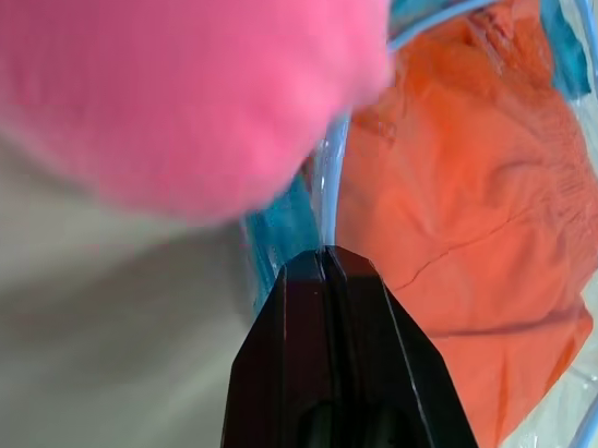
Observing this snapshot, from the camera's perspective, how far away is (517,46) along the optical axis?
0.570ft

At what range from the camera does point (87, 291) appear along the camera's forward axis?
0.298 ft

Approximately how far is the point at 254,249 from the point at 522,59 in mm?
146

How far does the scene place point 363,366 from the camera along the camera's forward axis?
61mm

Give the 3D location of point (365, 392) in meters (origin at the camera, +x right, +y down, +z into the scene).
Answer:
(0.009, 0.023, 0.058)

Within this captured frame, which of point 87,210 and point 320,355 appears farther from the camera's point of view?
point 87,210

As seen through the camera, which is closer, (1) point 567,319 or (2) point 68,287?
(2) point 68,287

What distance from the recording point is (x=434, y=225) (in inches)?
5.25

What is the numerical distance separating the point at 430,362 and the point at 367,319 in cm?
1.1

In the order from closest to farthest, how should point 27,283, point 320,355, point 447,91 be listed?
point 320,355 → point 27,283 → point 447,91

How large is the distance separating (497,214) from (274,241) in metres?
0.10

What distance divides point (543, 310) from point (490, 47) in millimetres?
104

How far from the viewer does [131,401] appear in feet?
0.30

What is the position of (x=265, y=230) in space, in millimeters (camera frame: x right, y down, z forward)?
(-7, 2, 97)

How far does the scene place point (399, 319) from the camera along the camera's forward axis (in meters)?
0.07

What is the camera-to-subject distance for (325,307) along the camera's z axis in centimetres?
7.0

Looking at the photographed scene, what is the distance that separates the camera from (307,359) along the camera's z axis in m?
0.06

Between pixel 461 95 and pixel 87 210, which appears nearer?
pixel 87 210

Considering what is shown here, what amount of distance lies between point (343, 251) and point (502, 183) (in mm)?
100

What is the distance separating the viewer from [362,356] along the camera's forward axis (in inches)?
2.43

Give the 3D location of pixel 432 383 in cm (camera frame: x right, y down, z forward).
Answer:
(1.9, 2.3, 6.1)

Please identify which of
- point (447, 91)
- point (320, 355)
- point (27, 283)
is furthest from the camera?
point (447, 91)
